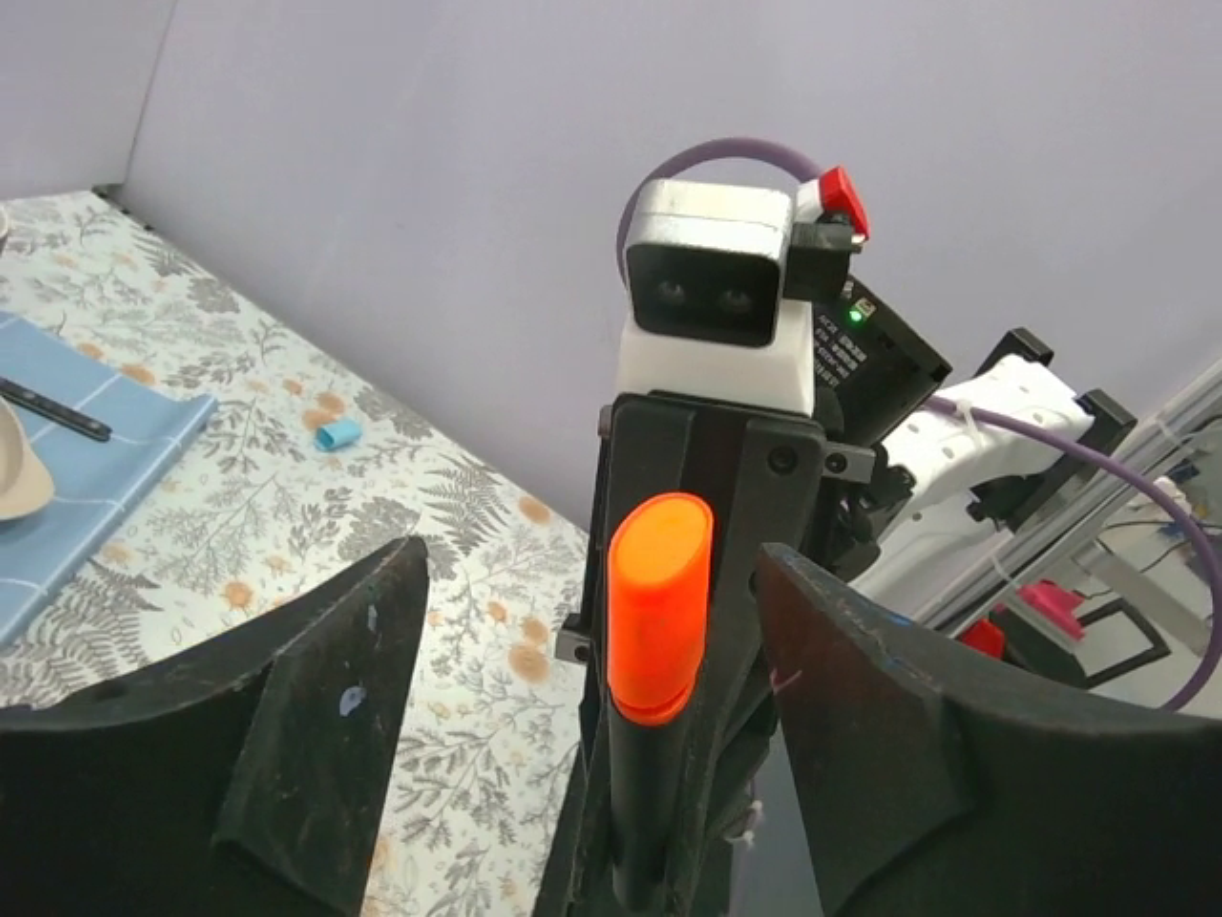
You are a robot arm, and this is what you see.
Set the gripper width for the bright orange cap at pixel 659,554: how wide is it?

1.8 centimetres

Before I go further, how long is the bright orange cap at pixel 659,554?

4.2 centimetres

Let me know the depth of the bright orange cap at pixel 659,554.

12.3 centimetres

